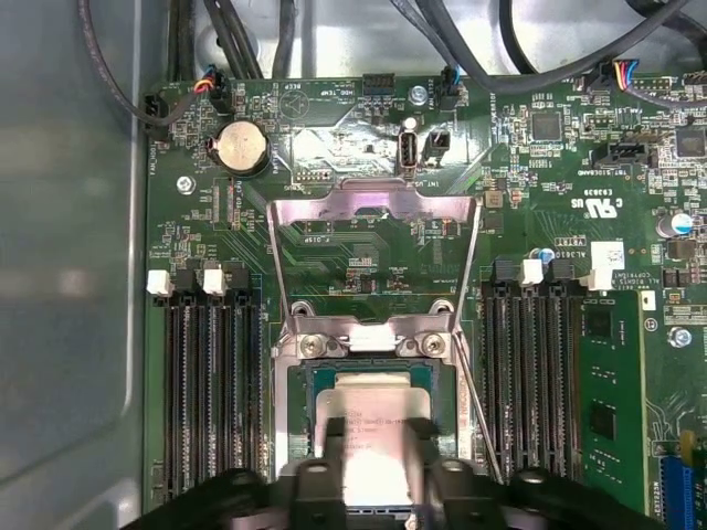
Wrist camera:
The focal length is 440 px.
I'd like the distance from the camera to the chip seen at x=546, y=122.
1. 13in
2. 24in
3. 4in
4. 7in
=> 4. 7in
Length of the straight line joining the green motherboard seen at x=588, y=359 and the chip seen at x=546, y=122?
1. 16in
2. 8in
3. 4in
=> 3. 4in
